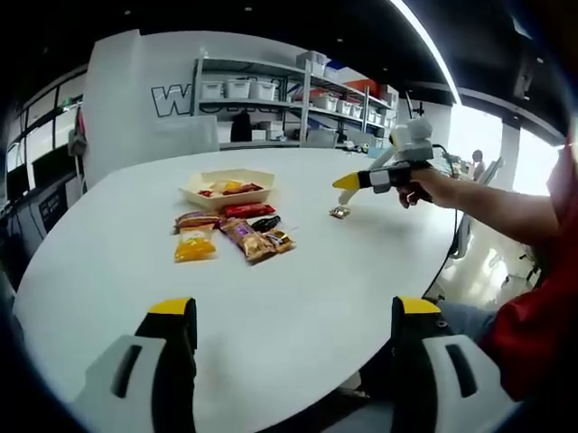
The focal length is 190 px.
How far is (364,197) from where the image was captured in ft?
1.491

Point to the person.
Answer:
(537,316)

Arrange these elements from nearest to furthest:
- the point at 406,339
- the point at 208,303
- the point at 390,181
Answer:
the point at 406,339, the point at 208,303, the point at 390,181

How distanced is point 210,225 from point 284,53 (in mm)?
3399

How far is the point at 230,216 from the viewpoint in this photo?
0.962 ft

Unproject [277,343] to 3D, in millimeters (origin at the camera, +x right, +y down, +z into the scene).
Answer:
(-12, 99, 127)

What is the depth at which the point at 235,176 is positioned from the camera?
0.477 metres

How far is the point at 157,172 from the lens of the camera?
1.992ft

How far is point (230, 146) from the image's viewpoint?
2175 mm

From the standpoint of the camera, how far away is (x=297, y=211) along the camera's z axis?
35.0 cm

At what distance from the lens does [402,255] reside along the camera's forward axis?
24.0 cm

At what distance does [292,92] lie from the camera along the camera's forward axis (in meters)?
2.754

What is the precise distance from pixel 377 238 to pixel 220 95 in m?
2.379

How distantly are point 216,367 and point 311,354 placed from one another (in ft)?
0.238

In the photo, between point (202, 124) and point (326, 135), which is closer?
point (202, 124)

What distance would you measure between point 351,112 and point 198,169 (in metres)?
3.250

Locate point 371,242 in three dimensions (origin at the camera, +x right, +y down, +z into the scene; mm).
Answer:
(118, 38, 269)

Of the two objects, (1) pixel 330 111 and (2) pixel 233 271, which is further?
(1) pixel 330 111
